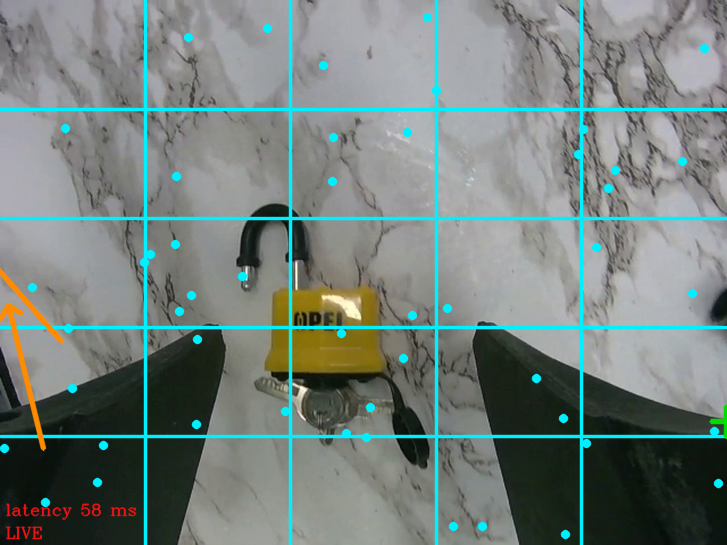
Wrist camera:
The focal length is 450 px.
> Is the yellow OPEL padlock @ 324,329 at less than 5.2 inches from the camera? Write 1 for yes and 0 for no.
0
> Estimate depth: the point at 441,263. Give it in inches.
About 7.9 inches.
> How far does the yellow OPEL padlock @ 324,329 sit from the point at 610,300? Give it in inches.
About 4.8 inches.
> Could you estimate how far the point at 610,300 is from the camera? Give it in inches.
About 7.5 inches.
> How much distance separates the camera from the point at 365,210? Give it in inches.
About 8.1 inches.
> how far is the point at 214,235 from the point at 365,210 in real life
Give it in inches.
About 3.0 inches.
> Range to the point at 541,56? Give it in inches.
About 7.8 inches.
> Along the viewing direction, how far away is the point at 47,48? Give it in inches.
About 9.3 inches.
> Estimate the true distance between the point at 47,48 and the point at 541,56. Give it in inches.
About 10.0 inches.
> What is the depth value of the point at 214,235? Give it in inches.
About 8.6 inches.
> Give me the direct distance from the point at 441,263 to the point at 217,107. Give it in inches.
About 5.3 inches.
